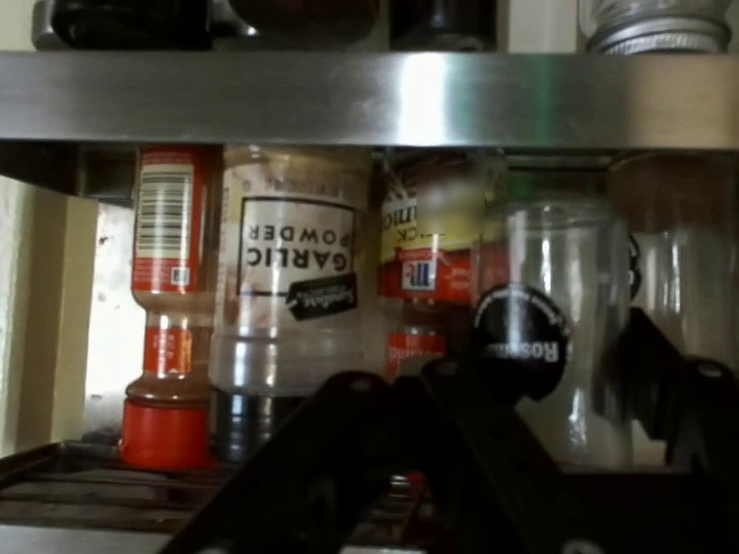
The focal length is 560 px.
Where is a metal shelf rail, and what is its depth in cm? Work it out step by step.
Position in the image: (249, 100)
Endpoints: (432, 147), (433, 53)
Size in the image = sqrt((433 - 432)^2 + (147 - 53)^2) = 94 px
Real size ≈ 2.4 cm
Distance from the camera = focal length * real size / size in the image = 560 * 2.4 / 94 = 14.3 cm
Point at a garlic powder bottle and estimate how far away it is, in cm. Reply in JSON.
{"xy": [291, 231], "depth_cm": 15.6}
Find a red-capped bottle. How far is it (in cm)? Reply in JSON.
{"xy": [168, 432], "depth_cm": 17.9}
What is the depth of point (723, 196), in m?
0.19
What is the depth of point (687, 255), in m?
0.19
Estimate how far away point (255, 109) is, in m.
0.15
